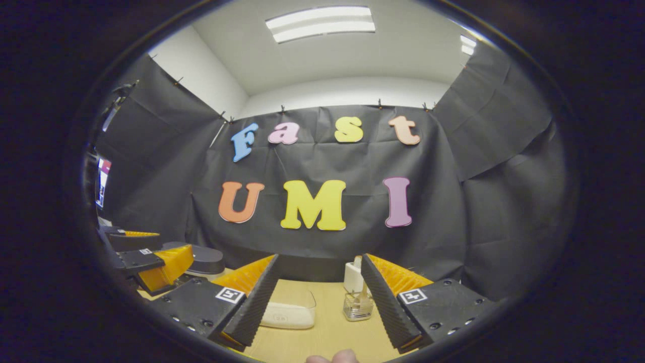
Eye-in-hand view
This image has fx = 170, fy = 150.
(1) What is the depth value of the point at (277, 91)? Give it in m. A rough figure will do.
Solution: 1.97 m
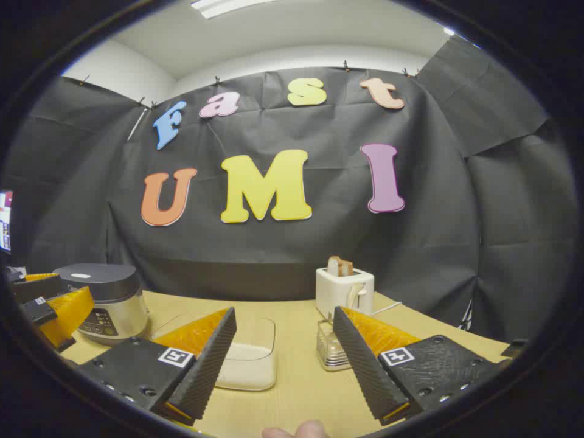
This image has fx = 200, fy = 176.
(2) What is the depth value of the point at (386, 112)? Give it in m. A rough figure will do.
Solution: 0.74 m
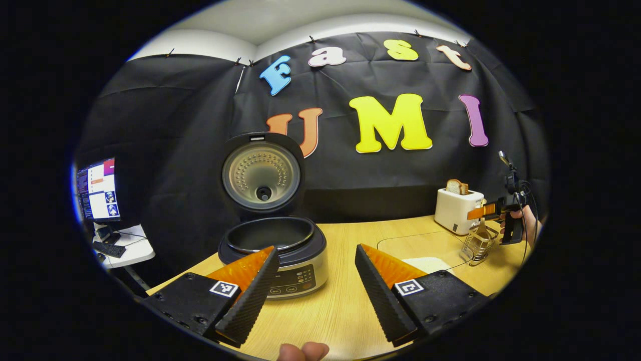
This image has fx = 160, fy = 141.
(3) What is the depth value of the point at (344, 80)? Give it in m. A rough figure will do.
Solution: 0.62 m
